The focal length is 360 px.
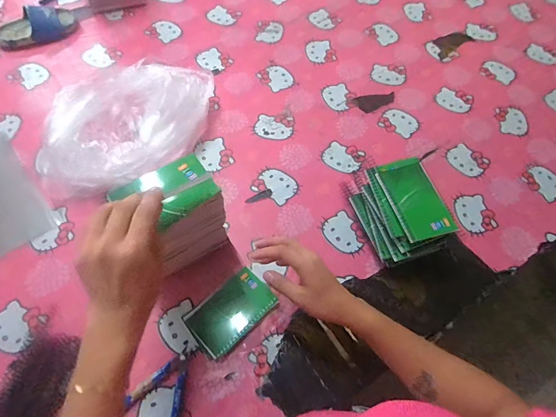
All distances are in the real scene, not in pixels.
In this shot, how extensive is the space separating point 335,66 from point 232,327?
656 millimetres

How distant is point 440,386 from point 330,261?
0.260 meters

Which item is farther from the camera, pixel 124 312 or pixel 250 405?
pixel 250 405

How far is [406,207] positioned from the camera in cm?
57.2

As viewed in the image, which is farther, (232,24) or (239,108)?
(232,24)

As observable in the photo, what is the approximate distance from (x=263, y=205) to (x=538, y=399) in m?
1.567

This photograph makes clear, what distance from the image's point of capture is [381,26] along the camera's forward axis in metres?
0.964

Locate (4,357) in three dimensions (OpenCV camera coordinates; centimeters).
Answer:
(-41.8, 22.7, 53.9)

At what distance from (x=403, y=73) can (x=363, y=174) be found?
1.312ft

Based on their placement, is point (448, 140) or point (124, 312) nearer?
point (124, 312)

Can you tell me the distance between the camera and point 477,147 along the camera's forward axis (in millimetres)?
785

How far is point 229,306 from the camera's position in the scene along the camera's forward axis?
1.887ft

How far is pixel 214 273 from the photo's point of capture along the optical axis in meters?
0.617

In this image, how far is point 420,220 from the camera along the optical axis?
57.0 cm

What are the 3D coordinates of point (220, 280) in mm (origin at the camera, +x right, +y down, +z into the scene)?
(-98, 123, 608)

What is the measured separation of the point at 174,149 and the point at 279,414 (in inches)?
19.04

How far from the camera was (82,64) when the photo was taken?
0.836 metres

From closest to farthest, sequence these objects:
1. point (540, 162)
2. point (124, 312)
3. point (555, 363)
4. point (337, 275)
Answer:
point (124, 312) < point (337, 275) < point (540, 162) < point (555, 363)

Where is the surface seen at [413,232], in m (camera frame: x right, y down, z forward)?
(0.210, 0.037, 0.565)

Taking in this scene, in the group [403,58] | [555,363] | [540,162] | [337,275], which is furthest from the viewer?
[555,363]

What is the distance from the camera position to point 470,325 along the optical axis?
68.2cm

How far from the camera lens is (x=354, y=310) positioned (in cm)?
46.7

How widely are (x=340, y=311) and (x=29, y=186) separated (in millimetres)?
626
